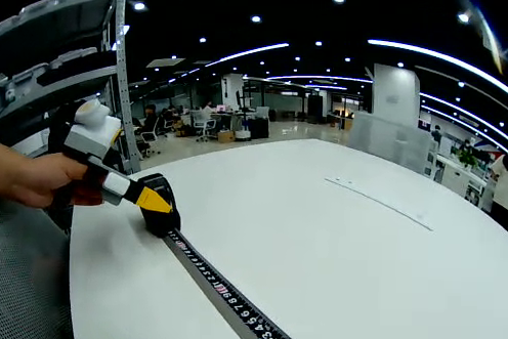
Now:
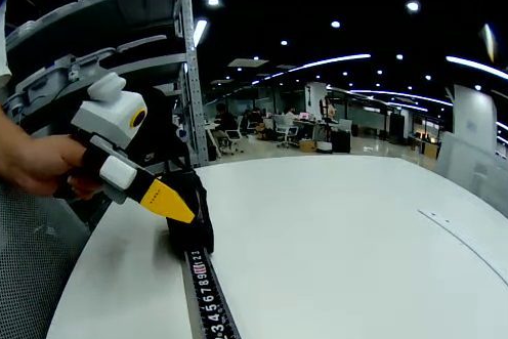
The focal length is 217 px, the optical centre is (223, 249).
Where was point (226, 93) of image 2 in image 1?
[143, 94]
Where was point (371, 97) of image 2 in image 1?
[288, 82]
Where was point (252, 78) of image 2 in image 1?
[169, 76]
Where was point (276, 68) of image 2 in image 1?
[192, 64]
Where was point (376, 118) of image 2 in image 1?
[294, 101]
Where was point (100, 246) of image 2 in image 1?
[86, 245]
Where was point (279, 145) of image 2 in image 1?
[197, 140]
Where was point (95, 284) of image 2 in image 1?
[99, 270]
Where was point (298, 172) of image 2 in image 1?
[226, 165]
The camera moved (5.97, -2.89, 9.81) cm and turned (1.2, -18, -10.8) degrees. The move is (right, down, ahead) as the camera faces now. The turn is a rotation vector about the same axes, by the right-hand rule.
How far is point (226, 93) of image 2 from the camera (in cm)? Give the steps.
Match in image 1: (143, 94)
Lens distortion: too large to triangulate
Depth ≈ 479.9 cm
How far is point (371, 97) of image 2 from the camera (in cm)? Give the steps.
Match in image 1: (288, 82)
Lens distortion: too large to triangulate
Depth ≈ 383.2 cm
